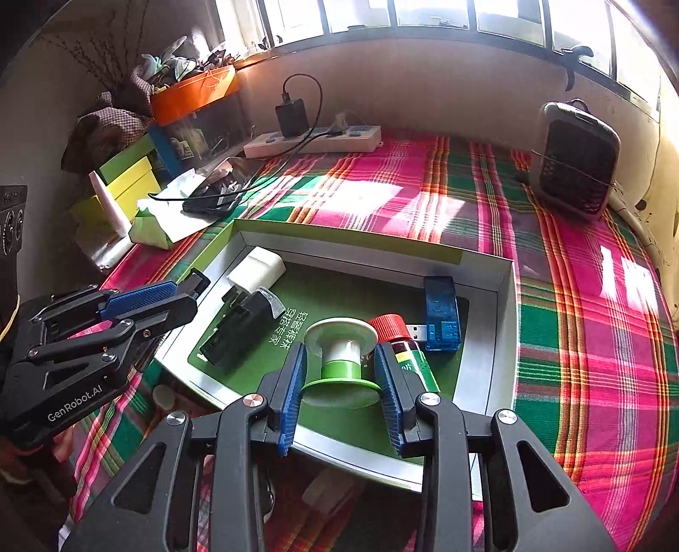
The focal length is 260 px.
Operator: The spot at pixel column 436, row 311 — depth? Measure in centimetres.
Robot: 15.7 centimetres.
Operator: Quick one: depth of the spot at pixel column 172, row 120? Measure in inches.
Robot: 15.7 inches.
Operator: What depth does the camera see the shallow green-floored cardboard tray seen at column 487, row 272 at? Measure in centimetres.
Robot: 16.3 centimetres.
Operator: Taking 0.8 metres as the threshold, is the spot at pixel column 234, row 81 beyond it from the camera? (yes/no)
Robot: No.
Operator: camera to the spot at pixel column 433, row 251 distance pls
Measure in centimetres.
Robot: 17.1 centimetres.
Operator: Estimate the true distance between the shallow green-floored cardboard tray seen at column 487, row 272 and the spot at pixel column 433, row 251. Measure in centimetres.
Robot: 4.3 centimetres.
